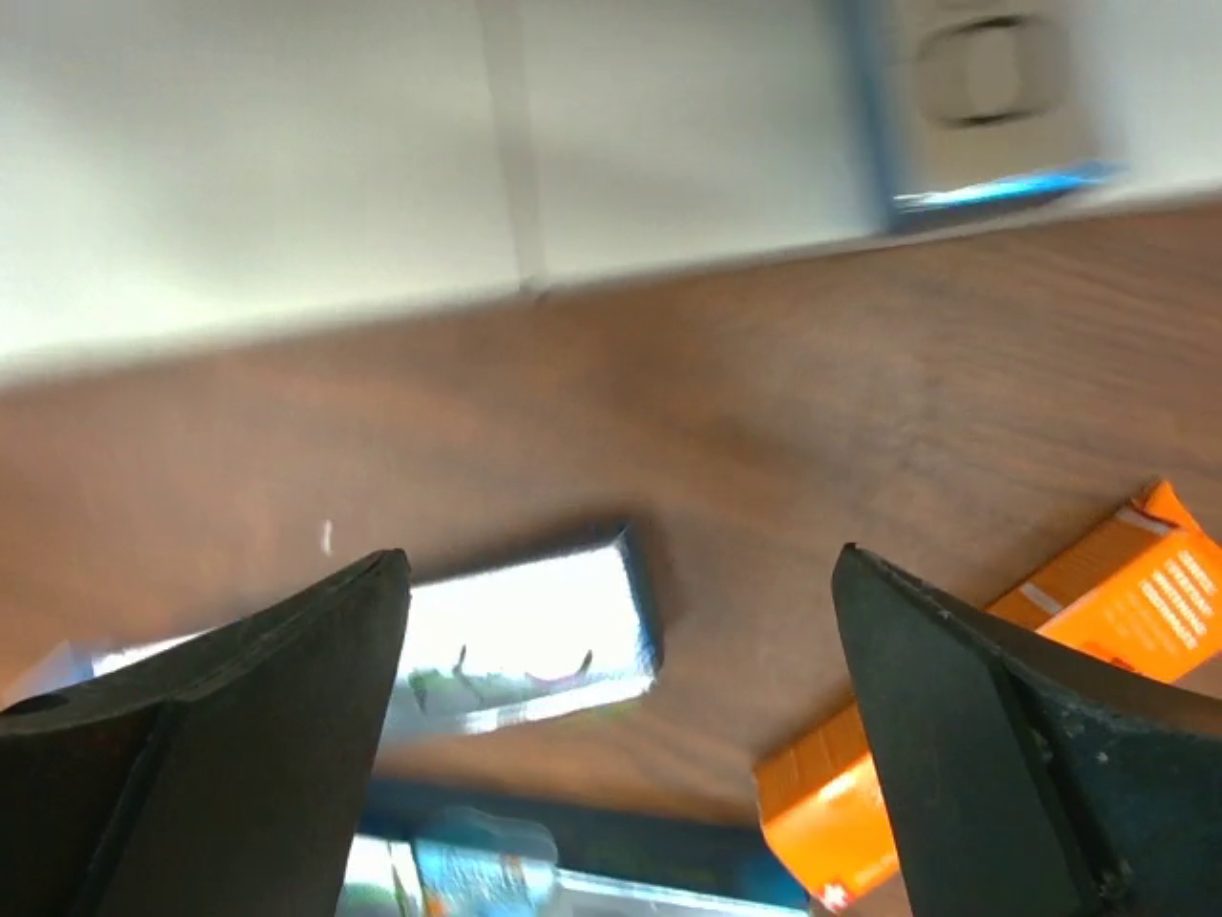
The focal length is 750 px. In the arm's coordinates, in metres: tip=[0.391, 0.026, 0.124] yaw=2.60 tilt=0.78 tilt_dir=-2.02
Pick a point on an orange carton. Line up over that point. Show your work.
Orange carton: pixel (1127, 597)
Going straight down, the gripper lands at: (652, 489)
Gap right in the picture ~ 0.139 m
Gap up in the picture ~ -0.026 m
Picture right, in the arm's axes = (cos(yaw), sin(yaw)) = (cos(2.60), sin(2.60)) = (-0.857, 0.516)
Picture up, in the arm's axes = (-sin(yaw), cos(yaw)) = (-0.516, -0.857)
Move = gap right * picture right + gap up * picture up = 0.139 * (-0.857, 0.516) + (-0.026) * (-0.516, -0.857) = (-0.106, 0.094) m
New position = tip + move = (0.391, 0.026) + (-0.106, 0.094) = (0.285, 0.120) m
Length of the move = sqrt((-0.106)**2 + 0.094**2) = 0.142 m
Lined up already (within 0.02 m)? 0.142 >= 0.02, so no
